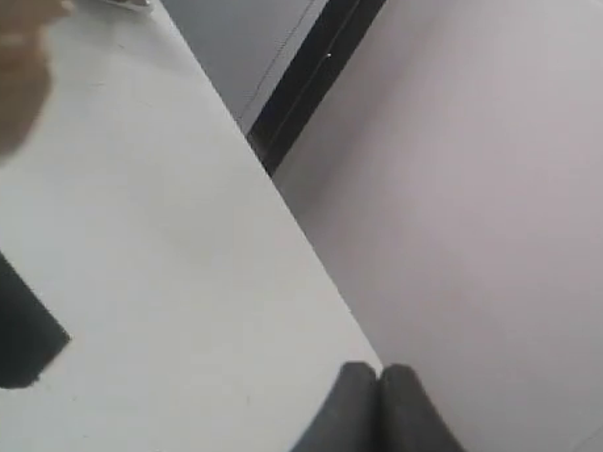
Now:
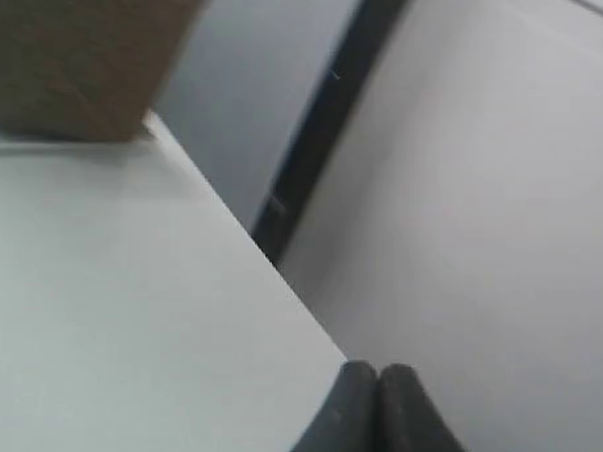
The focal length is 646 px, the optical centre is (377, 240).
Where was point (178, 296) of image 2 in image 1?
[161, 160]
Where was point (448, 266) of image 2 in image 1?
[435, 232]
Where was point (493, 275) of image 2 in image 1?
[480, 247]
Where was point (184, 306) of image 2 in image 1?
[166, 171]
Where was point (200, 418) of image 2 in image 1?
[163, 271]
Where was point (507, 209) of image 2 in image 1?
[509, 182]
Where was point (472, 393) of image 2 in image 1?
[432, 364]
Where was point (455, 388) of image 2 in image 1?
[415, 357]
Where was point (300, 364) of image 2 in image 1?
[277, 257]
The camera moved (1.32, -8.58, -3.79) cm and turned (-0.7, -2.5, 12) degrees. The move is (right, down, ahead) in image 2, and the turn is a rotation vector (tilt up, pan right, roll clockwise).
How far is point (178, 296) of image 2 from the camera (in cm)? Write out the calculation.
In image 1: (161, 160)
Lens distortion: small
Corrected for the turn = (161, 160) rotated by (0.7, 2.5, -12) degrees = (179, 196)
Disparity in y = 196 − 296 = -100 px
Pixels from centre = 196 − 240 = -44 px
Depth = (focal length × move down − pixels from centre × move ahead) / disparity = (646 × (-8.58) − (-44) × (-3.79)) / (-100) = (-5542.68 − 166.76) / (-100) = -5709.44 / (-100) = 57.1 cm
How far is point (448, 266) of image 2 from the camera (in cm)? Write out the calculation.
In image 1: (435, 232)
Lens distortion: small
Corrected for the turn = (435, 232) rotated by (0.7, 2.5, -12) degrees = (460, 209)
Disparity in y = 209 − 266 = -57 px
Pixels from centre = 209 − 240 = -31 px
Depth = (focal length × move down − pixels from centre × move ahead) / disparity = (646 × (-8.58) − (-31) × (-3.79)) / (-57) = (-5542.68 − 117.49) / (-57) = -5660.17 / (-57) = 99.3 cm
